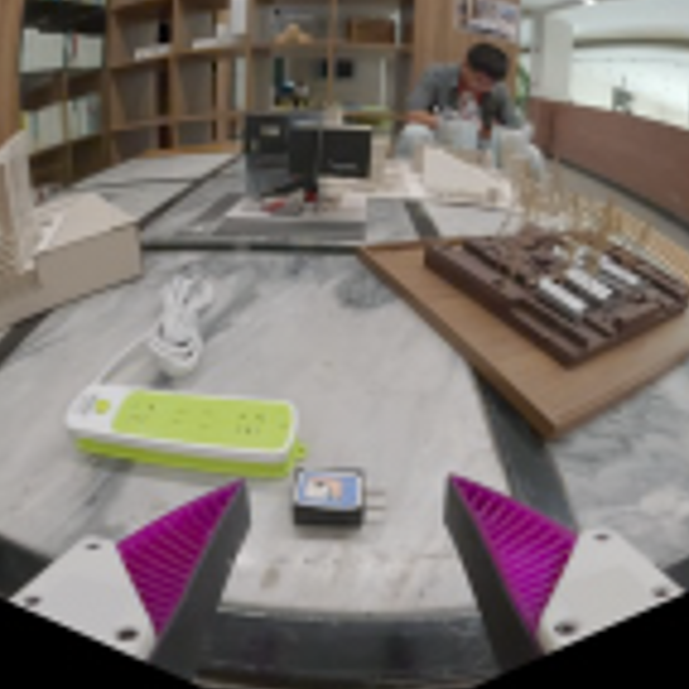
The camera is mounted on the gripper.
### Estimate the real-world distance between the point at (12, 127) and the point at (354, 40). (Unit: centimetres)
241.7 centimetres.

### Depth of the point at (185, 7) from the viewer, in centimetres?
219.8 centimetres.

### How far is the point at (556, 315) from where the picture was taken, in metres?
0.465 metres.

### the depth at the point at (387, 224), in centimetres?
82.1 centimetres.

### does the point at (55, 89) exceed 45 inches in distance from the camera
Yes.

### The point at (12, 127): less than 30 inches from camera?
No.

